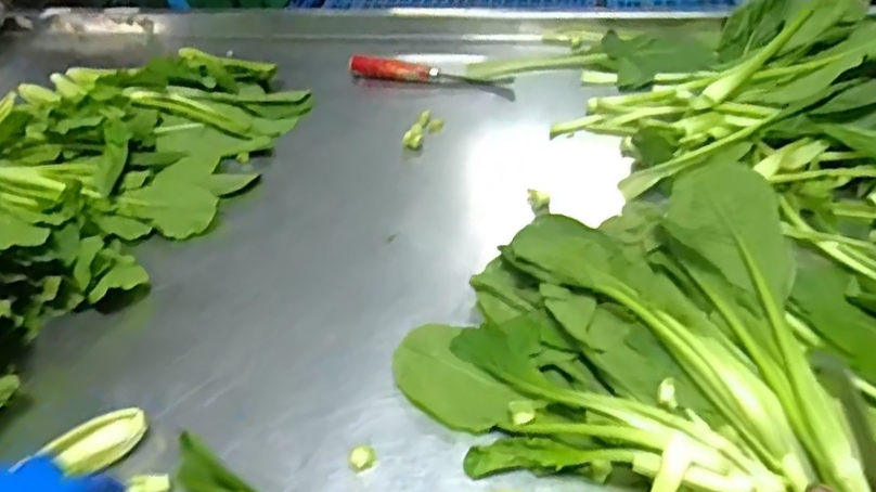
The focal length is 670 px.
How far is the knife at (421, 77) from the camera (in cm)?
91.1
